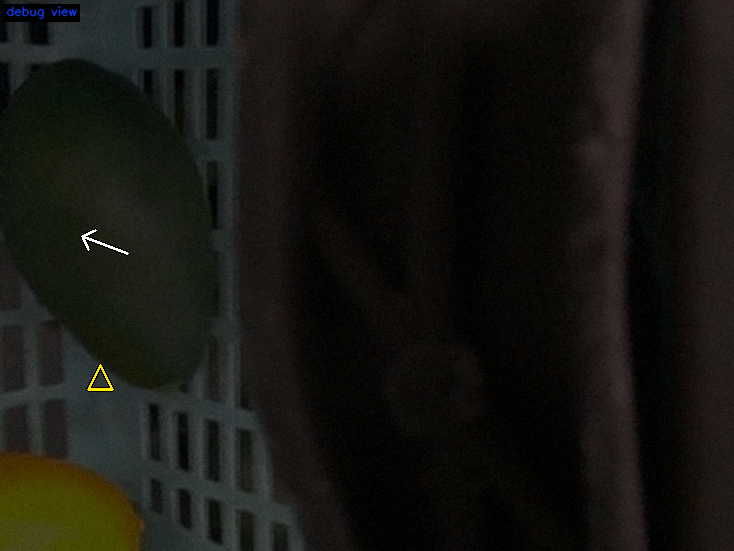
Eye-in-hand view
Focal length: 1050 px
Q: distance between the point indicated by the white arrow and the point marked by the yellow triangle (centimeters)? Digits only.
8
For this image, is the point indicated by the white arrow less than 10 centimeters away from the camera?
No
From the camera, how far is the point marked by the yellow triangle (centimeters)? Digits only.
34
